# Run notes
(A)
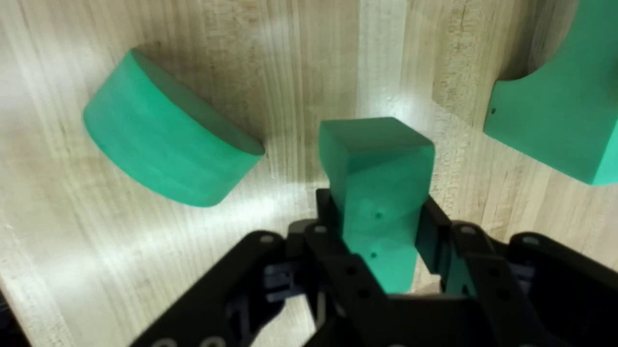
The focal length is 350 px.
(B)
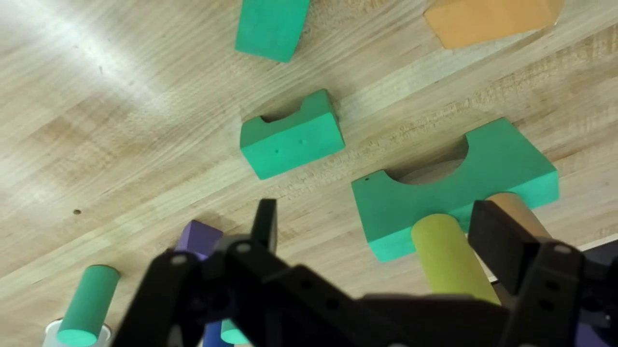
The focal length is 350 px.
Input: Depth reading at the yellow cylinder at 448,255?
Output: 0.252m
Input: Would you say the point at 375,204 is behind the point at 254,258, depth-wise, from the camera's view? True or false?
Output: true
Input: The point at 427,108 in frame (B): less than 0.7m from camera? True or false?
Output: true
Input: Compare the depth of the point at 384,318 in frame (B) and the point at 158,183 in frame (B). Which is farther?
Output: the point at 158,183 in frame (B)
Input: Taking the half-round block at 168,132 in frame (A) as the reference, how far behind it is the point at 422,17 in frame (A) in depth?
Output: 0.047m
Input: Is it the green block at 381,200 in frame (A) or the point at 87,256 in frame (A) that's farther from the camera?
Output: the point at 87,256 in frame (A)
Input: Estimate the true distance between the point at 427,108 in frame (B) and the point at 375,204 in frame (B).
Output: 0.095m
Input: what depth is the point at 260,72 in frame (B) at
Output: 0.268m
